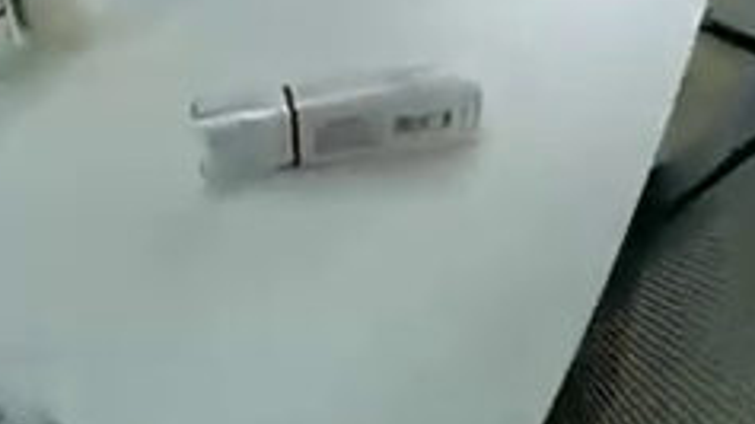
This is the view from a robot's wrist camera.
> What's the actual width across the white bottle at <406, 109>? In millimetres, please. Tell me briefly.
The width across the white bottle at <406, 109> works out to 32 millimetres.
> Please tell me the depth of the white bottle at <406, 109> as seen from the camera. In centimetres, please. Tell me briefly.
The white bottle at <406, 109> lies at roughly 27.1 centimetres from the camera.
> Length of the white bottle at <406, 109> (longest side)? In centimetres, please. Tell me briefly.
The span of the white bottle at <406, 109> along its longest direction is 11.6 centimetres.
